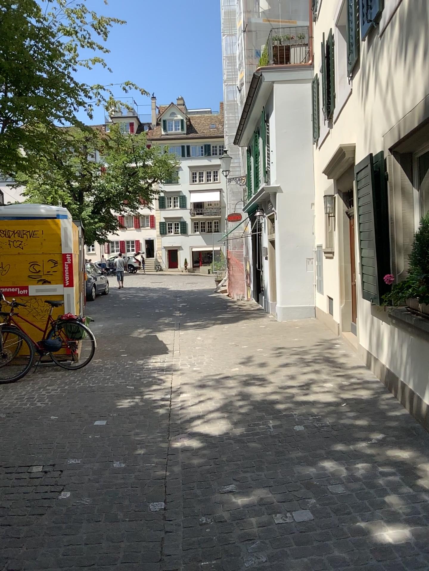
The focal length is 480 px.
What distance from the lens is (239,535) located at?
2586mm

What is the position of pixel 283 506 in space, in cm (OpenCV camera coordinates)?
(40, 132, 282)

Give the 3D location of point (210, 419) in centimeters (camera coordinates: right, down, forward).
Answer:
(-5, 126, 442)

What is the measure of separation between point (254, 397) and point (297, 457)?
151 centimetres

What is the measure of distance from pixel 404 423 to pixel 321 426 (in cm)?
66

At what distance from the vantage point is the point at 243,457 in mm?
3547

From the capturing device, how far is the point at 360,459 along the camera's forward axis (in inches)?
131

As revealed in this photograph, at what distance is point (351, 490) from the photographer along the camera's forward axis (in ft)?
9.62

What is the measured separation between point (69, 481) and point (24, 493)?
11.5 inches

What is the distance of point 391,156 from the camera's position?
4516 mm

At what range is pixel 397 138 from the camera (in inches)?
160

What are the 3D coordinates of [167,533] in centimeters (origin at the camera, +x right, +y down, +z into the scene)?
(-27, 139, 266)

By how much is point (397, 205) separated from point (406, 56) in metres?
1.34

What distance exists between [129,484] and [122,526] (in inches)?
19.8

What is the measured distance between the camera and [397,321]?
4199mm

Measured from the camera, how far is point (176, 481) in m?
3.25

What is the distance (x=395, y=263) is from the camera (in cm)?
466
